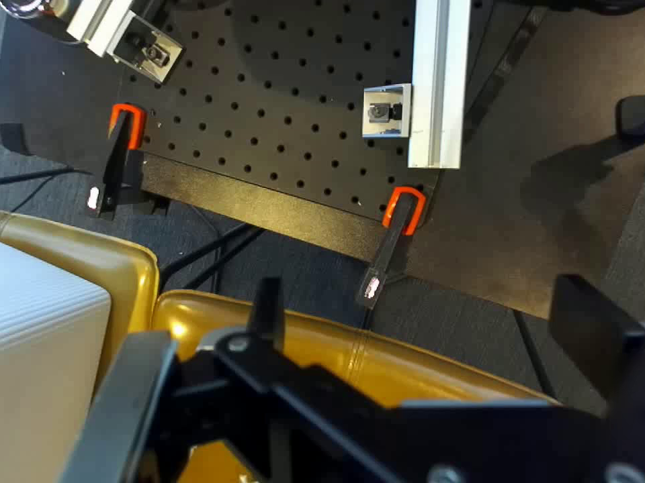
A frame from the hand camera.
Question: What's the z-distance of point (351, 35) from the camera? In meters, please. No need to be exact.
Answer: 0.39

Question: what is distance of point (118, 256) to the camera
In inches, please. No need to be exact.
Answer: 21

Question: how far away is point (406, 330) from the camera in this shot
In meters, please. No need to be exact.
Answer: 1.18

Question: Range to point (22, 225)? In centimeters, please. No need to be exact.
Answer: 56

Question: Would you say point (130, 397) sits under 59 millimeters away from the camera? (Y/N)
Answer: N.

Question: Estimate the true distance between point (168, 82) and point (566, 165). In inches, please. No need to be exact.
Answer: 13

